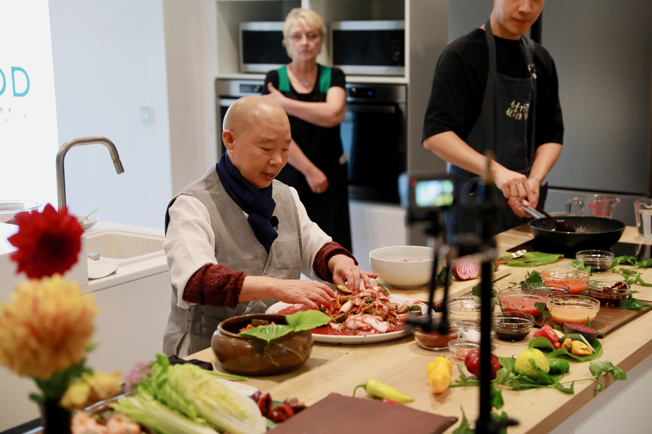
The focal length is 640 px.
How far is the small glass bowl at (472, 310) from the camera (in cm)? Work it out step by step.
Opposite edges: (448, 306), (496, 306)
Real size ≈ 10.8 cm
Apparent size = 496 − 448 = 48 px
Depth = focal length × real size / apparent size = 640 × 10.8 / 48 = 144.0 cm
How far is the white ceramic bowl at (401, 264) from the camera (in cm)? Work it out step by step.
Opposite edges: (370, 264), (432, 264)
Real size ≈ 16.7 cm
Apparent size = 432 − 370 = 62 px
Depth = focal length × real size / apparent size = 640 × 16.7 / 62 = 172.4 cm
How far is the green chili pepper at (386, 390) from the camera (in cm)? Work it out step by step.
Opposite edges: (354, 389), (414, 399)
Real size ≈ 10.1 cm
Apparent size = √((414 − 354)² + (399 − 389)²) = 61 px
Depth = focal length × real size / apparent size = 640 × 10.1 / 61 = 106.0 cm
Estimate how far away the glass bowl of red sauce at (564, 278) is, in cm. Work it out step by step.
Opposite edges: (541, 273), (586, 284)
Real size ≈ 12.1 cm
Apparent size = √((586 − 541)² + (284 − 273)²) = 46 px
Depth = focal length × real size / apparent size = 640 × 12.1 / 46 = 168.3 cm
